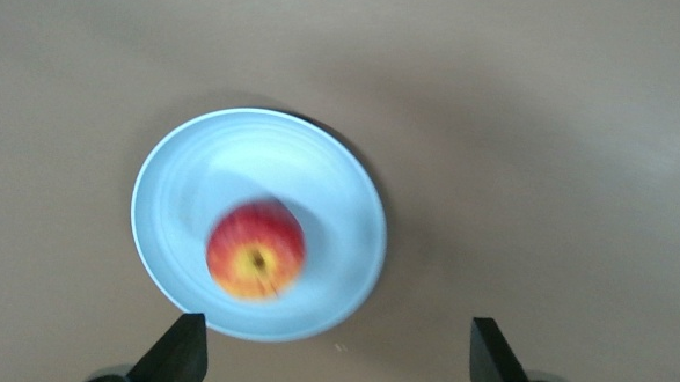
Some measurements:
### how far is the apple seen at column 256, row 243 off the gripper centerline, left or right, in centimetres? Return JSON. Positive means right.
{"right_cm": -6.5}

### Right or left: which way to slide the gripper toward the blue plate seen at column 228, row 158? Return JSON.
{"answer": "left"}

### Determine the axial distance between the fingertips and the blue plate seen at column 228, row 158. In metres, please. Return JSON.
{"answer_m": 0.198}

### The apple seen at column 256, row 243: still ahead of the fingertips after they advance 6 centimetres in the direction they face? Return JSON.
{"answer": true}

